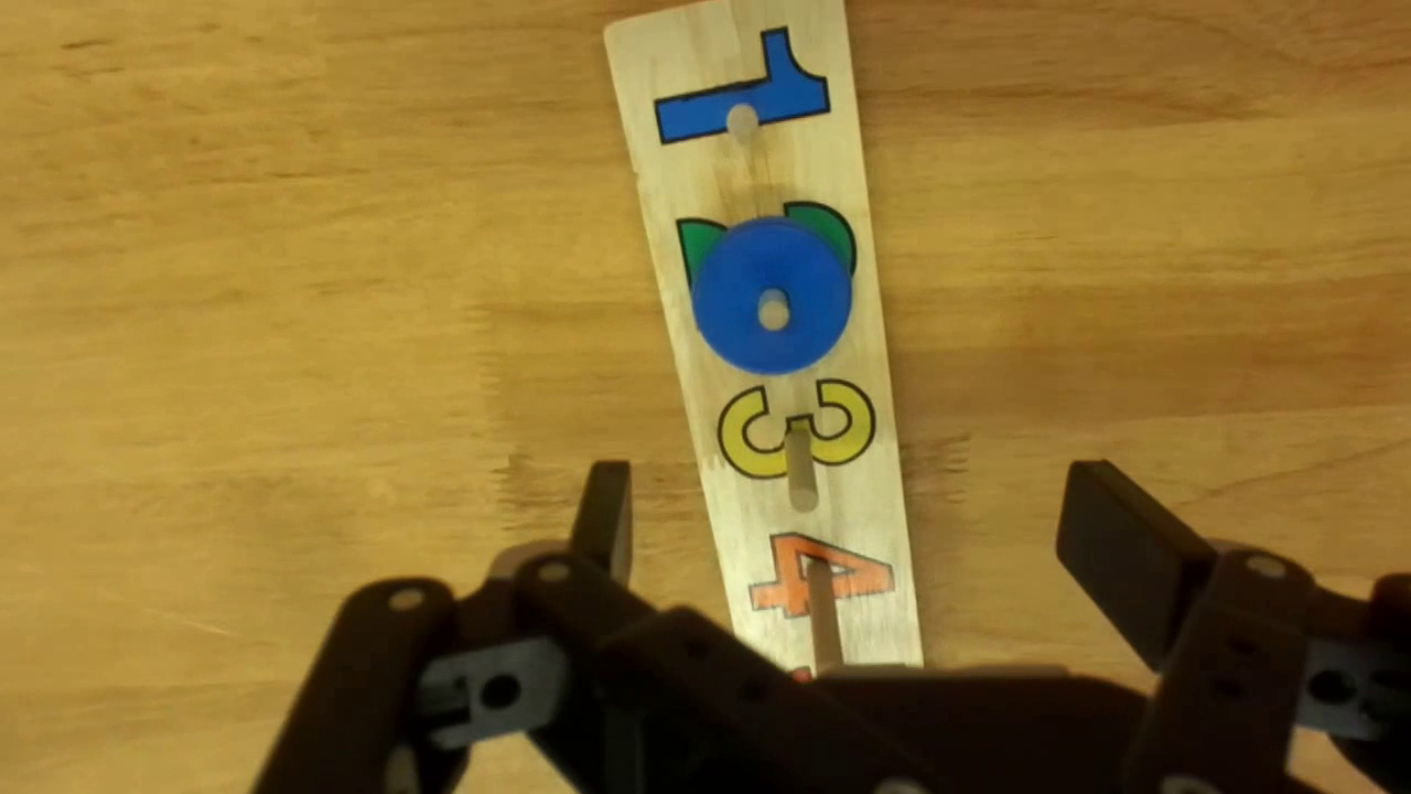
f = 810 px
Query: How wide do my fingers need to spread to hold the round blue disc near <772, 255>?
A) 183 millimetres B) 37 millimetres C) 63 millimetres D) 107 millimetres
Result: B
